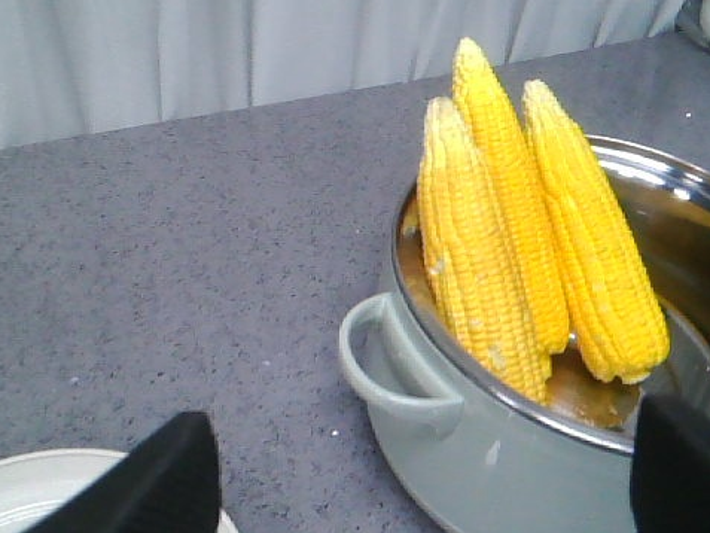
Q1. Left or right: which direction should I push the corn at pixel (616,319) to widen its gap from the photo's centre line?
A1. right

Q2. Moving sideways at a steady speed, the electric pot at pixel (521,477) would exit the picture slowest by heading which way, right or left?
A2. left

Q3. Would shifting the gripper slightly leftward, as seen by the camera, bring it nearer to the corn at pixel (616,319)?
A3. no

